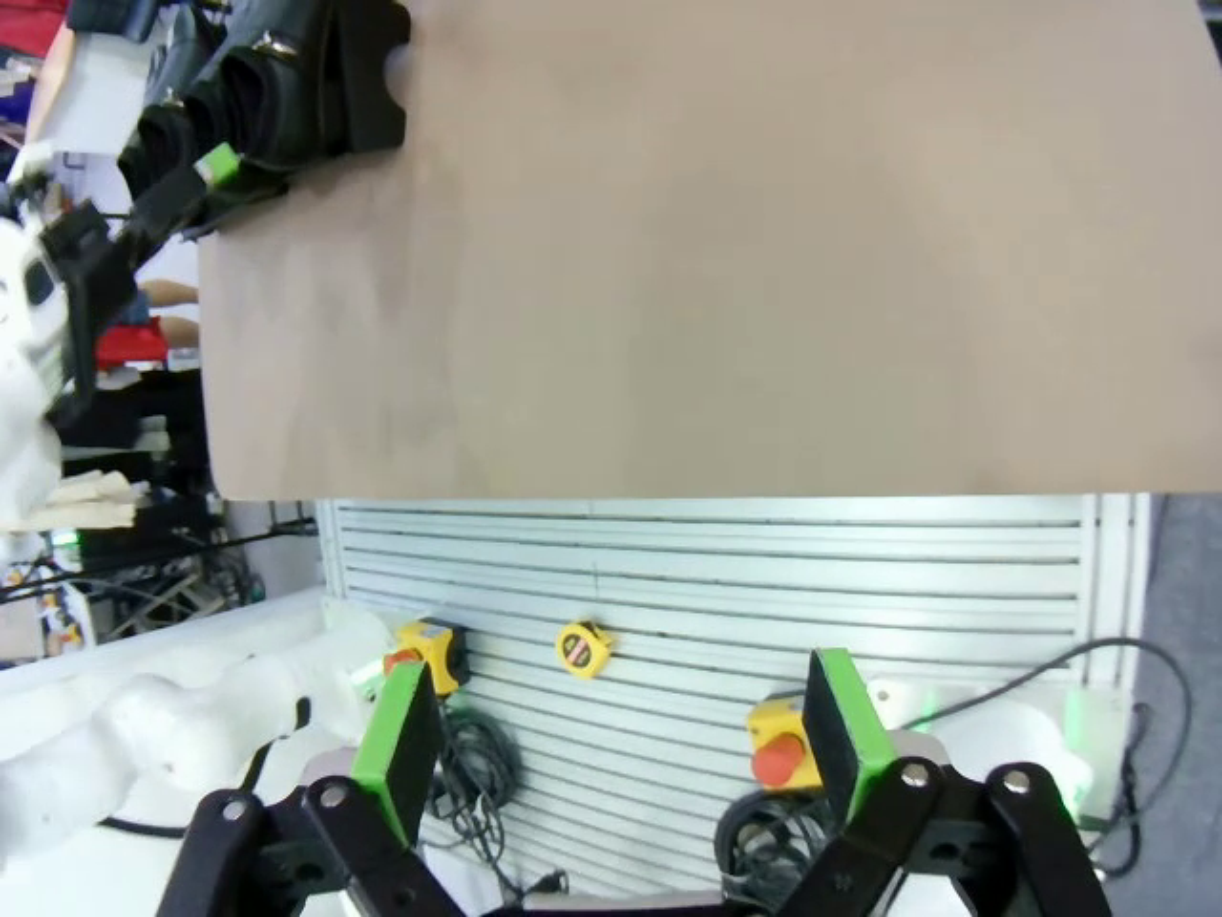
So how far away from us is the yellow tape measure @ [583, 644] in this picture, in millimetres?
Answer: 737
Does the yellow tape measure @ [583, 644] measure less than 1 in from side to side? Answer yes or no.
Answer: No
